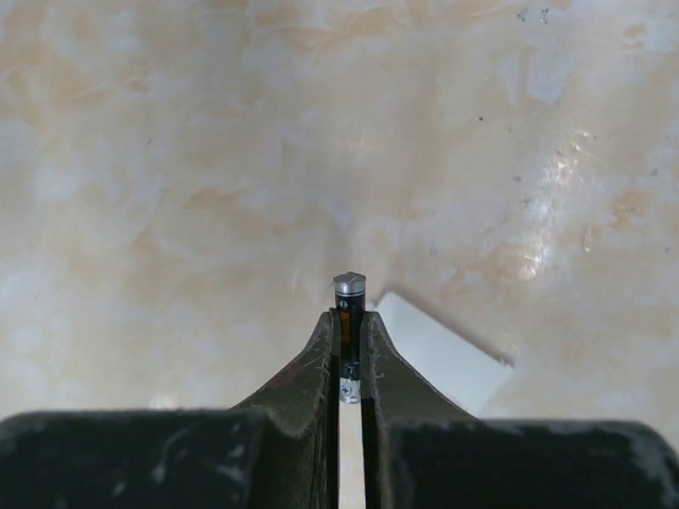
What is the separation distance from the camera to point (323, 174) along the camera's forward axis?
0.172m

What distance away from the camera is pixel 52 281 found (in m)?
0.198

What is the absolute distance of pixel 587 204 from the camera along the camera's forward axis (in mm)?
162

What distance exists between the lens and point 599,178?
0.524 feet

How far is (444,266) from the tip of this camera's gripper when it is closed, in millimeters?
48

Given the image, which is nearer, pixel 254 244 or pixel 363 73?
pixel 363 73

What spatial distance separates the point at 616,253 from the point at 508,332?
0.050 m

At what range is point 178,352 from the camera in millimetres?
200

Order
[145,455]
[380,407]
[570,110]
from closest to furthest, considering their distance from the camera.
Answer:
[145,455] < [380,407] < [570,110]

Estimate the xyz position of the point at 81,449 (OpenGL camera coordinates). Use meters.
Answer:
(-0.018, -0.014, -0.033)

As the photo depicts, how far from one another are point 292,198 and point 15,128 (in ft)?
0.360

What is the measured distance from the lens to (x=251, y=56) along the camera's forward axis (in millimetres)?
164

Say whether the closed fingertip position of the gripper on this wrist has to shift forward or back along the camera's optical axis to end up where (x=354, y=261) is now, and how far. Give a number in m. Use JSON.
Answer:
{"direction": "forward", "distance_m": 0.031}

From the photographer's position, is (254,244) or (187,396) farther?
(187,396)

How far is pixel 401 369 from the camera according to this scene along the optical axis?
0.096 metres

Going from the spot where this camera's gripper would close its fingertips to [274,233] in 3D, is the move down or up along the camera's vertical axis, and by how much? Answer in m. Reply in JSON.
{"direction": "up", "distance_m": 0.029}

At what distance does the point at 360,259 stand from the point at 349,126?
50 mm

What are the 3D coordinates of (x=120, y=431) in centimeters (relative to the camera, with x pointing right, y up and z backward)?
(-1.6, -1.3, -3.4)

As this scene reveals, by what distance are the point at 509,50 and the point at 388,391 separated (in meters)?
0.127

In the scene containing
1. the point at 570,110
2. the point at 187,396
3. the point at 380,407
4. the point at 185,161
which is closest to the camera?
the point at 380,407

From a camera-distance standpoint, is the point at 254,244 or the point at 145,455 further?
the point at 254,244

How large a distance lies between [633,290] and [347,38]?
0.142m

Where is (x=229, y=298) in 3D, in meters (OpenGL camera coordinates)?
(-0.044, -0.018, -0.190)

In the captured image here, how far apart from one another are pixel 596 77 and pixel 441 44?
0.054 metres

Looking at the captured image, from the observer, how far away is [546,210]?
16.5 centimetres

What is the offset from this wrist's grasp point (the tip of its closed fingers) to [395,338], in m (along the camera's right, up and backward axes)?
(0.018, -0.013, -0.035)

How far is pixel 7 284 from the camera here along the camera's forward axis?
201 mm
